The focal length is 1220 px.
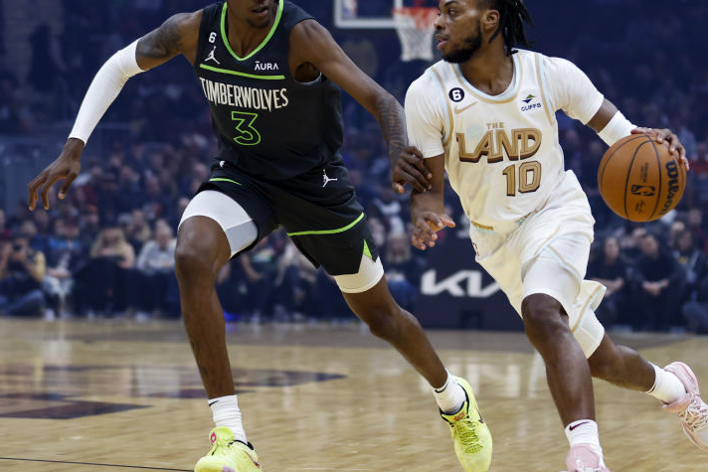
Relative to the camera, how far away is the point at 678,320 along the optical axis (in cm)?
1327

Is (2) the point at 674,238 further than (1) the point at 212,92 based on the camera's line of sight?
Yes

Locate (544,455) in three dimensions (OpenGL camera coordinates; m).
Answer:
(0.83, -0.96, -5.30)

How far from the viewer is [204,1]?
2053 centimetres

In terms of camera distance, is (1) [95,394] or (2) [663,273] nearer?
(1) [95,394]

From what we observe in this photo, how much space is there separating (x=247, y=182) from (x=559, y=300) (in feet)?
4.40

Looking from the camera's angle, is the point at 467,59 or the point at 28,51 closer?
the point at 467,59

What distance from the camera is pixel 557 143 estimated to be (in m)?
4.63

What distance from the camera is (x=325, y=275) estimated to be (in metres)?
14.0

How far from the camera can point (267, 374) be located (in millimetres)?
8855

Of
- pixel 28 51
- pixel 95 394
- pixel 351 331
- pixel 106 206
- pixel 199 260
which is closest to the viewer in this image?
pixel 199 260

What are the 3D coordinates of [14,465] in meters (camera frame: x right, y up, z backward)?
(-1.36, -0.92, -4.93)

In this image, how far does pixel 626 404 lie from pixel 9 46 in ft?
49.0

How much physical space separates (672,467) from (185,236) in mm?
2208

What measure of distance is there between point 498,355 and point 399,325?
577 centimetres

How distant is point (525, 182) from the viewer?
4431mm

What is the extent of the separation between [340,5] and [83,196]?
5.26m

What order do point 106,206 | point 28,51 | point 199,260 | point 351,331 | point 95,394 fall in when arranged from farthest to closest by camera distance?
point 28,51
point 106,206
point 351,331
point 95,394
point 199,260

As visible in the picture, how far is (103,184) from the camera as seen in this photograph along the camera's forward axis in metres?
16.6

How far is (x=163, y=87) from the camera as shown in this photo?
1944 cm

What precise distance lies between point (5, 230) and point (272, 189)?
37.5 feet

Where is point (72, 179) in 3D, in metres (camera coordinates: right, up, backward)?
(-1.06, 0.21, -4.60)

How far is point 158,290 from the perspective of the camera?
14.7 m
